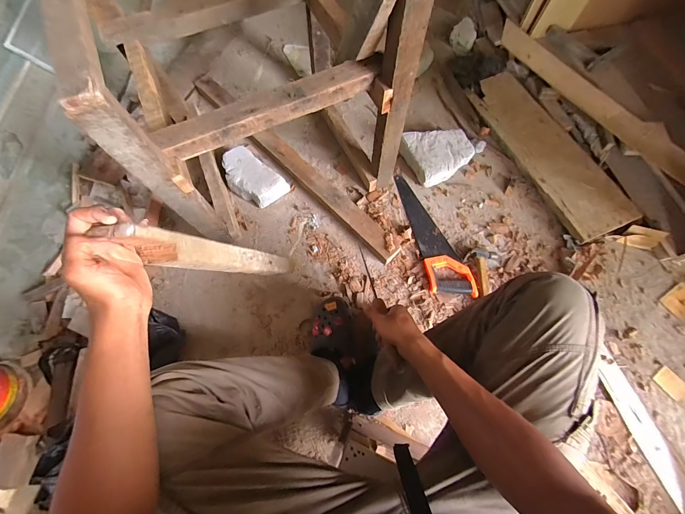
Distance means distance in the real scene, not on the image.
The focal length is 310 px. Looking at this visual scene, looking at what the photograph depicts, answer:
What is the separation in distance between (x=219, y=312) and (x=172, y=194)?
34.8 centimetres

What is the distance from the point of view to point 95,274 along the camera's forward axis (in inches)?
11.88

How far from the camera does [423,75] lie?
114.9 centimetres

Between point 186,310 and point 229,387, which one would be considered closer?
point 229,387

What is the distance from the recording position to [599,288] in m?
0.862

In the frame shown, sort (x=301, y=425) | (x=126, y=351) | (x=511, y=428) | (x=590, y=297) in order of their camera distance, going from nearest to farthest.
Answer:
(x=126, y=351) → (x=511, y=428) → (x=590, y=297) → (x=301, y=425)

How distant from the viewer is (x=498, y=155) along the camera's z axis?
100.6cm

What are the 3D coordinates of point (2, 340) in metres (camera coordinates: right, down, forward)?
(-0.870, 0.212, 0.792)

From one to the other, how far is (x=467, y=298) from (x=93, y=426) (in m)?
0.805

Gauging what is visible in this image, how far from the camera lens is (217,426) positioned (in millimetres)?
374

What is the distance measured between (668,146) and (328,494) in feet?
3.963

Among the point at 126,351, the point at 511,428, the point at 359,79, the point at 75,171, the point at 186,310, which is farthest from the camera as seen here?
the point at 75,171

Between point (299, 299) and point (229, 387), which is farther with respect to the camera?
point (299, 299)

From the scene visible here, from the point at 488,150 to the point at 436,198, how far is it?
26.2 centimetres

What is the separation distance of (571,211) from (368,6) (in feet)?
2.510

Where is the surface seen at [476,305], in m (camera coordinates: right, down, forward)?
(0.233, 0.085, 0.541)

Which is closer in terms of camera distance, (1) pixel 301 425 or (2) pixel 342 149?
(1) pixel 301 425

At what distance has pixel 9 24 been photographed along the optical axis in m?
0.921

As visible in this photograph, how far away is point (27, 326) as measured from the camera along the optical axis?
81.3cm

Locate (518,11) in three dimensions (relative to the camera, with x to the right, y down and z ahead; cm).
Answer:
(64.5, -90.1, 113.9)

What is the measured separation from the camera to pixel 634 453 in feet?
2.324

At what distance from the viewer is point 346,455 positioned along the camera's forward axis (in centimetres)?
53.6

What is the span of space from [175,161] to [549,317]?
2.313 ft
